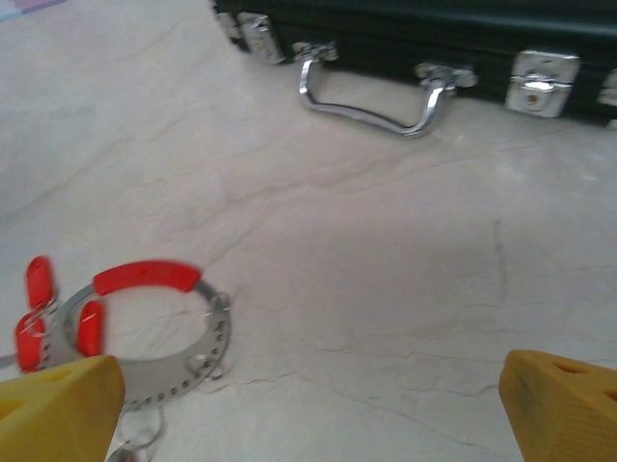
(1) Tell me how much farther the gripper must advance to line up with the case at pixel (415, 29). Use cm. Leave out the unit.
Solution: 17.3
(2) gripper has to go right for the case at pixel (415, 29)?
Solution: Yes.
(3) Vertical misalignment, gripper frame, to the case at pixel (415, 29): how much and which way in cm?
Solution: 8.2 up
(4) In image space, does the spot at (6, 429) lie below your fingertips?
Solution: Yes.
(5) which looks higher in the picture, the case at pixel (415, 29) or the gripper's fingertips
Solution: The case at pixel (415, 29).
